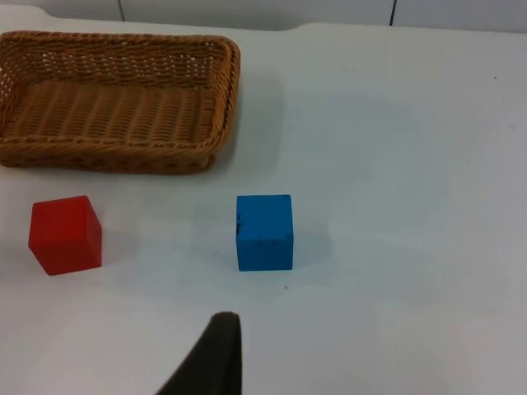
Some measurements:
Query: From this photo, how wide is the blue cube at pixel (264, 233)? Report lengths in mm. No need to be exact.
Result: roughly 48 millimetres
Query: Measure longest side of the blue cube at pixel (264, 233). Report lengths in mm. No need to be exact.
Result: Around 68 millimetres, longest side.
Query: Between the blue cube at pixel (264, 233) and the red cube at pixel (67, 234), how far is it? Report lengths in mm. No need to be exact.
Result: Straight line: 165 millimetres.
